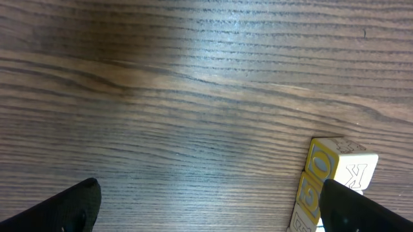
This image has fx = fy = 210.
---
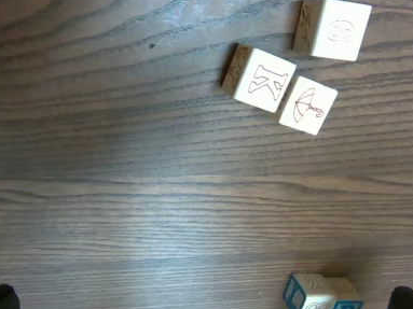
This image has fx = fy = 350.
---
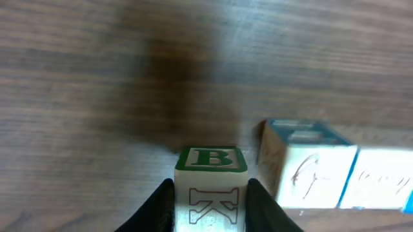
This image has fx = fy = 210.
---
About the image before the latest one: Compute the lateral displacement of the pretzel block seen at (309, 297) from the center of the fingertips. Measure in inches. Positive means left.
-3.7
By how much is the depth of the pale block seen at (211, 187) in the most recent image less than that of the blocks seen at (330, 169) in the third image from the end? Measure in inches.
2.3
